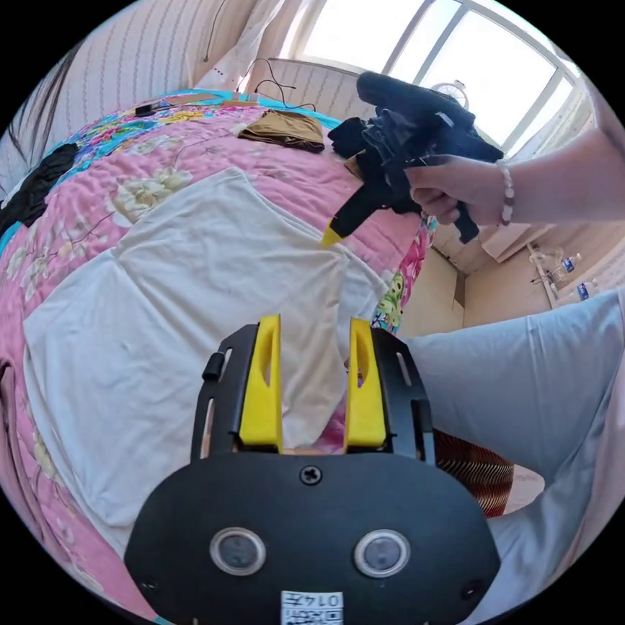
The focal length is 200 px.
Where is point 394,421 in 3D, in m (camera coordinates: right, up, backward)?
(0.030, -0.039, -0.064)

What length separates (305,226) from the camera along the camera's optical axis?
0.348 metres

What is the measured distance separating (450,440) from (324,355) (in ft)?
1.178

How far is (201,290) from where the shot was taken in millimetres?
251

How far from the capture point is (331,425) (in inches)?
9.22

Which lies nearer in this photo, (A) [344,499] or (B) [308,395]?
(A) [344,499]

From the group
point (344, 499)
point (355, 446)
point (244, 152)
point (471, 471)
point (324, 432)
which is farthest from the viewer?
point (244, 152)

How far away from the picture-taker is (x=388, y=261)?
0.403m

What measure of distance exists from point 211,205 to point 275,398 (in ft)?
1.241

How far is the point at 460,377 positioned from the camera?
0.295 meters

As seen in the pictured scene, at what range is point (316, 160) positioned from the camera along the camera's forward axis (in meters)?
0.520

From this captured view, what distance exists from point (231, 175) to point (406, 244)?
44.1cm

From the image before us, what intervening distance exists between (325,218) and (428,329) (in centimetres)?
119.2

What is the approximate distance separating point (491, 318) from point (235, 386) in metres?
1.740

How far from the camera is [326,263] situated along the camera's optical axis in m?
0.326

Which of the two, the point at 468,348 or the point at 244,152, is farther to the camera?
the point at 244,152

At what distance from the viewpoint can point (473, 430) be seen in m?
0.247

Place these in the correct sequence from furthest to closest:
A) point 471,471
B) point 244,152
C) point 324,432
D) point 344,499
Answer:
1. point 244,152
2. point 471,471
3. point 324,432
4. point 344,499

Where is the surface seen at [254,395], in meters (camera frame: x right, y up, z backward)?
(-0.023, -0.032, -0.074)

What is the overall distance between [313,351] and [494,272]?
2.002 metres

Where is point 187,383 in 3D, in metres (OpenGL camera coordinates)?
(-0.141, -0.078, -0.197)

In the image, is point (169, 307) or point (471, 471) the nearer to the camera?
point (169, 307)

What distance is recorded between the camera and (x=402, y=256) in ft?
1.442
